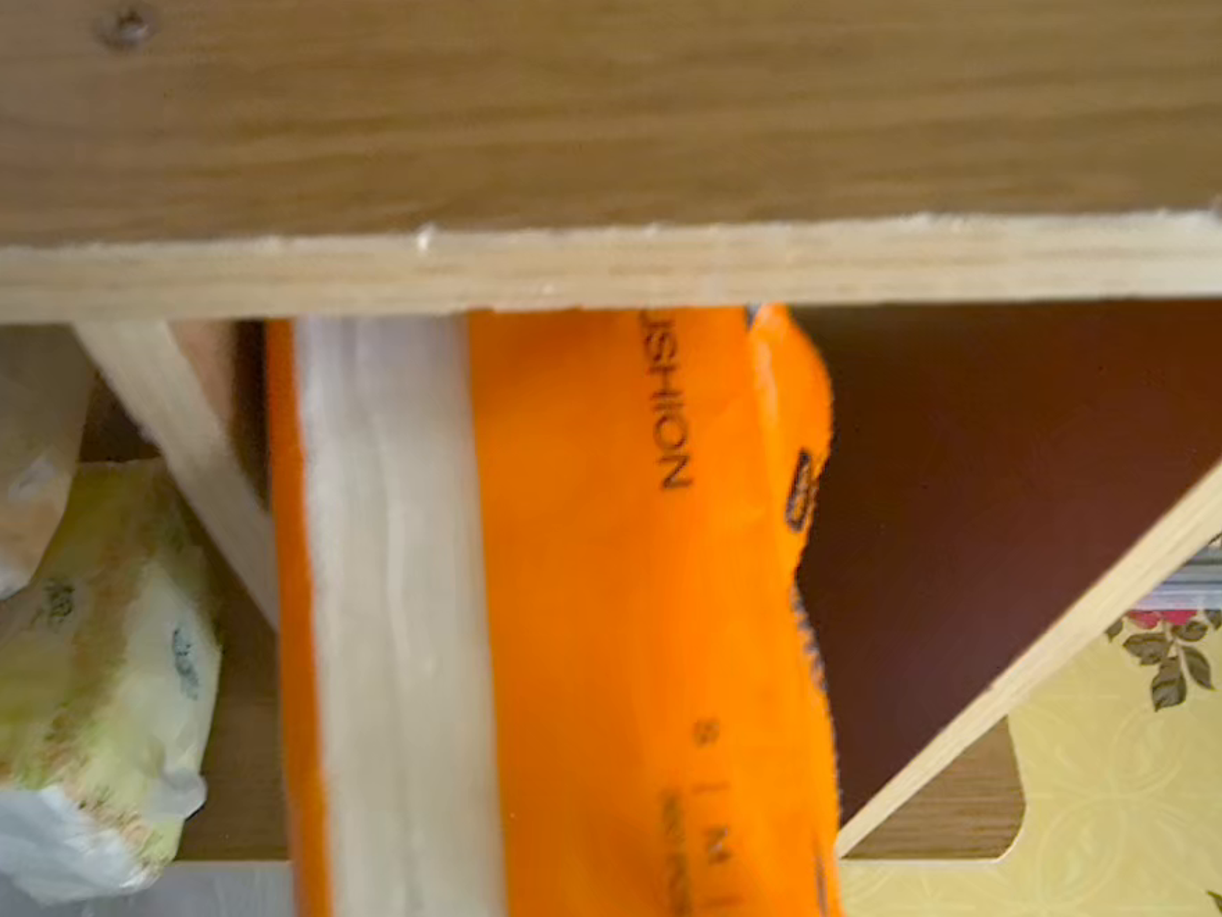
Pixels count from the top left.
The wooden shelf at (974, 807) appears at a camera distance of thirty-six centimetres.
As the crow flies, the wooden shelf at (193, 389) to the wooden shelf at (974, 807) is thirty-five centimetres.
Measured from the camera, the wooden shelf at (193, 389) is twelve centimetres away.
